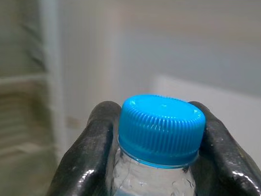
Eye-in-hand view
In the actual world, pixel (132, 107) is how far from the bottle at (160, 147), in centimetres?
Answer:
1.6 centimetres.
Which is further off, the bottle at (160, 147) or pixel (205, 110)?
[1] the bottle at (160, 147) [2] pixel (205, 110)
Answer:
2
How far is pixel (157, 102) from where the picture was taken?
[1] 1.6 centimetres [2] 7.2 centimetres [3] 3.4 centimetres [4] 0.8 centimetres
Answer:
2
